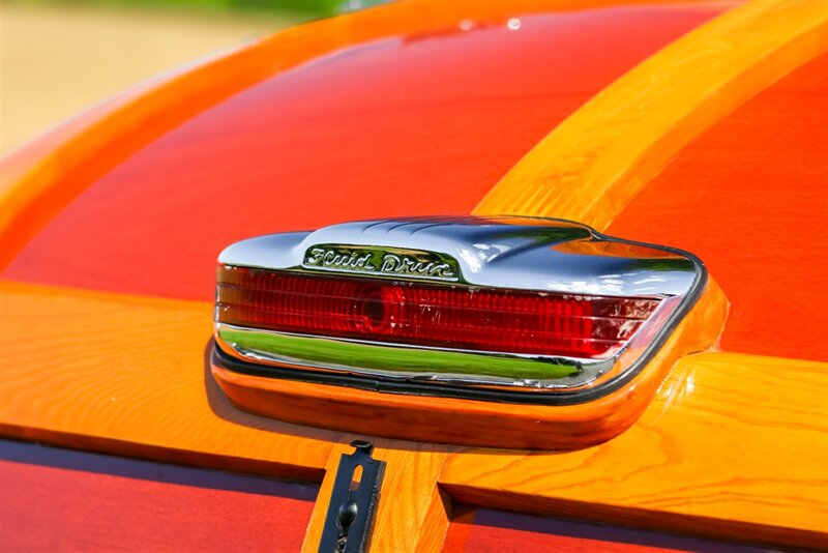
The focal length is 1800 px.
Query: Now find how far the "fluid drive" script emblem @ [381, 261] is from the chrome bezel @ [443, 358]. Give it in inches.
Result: 1.9
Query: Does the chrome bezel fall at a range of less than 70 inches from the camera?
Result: yes
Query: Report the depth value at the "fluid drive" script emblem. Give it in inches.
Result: 30.3
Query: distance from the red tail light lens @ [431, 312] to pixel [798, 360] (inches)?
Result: 6.2
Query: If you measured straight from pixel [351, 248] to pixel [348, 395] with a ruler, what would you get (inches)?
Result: 2.6
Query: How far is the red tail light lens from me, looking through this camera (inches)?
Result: 30.2
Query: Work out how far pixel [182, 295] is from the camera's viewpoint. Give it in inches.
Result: 36.8
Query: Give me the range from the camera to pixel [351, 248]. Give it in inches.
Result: 30.5
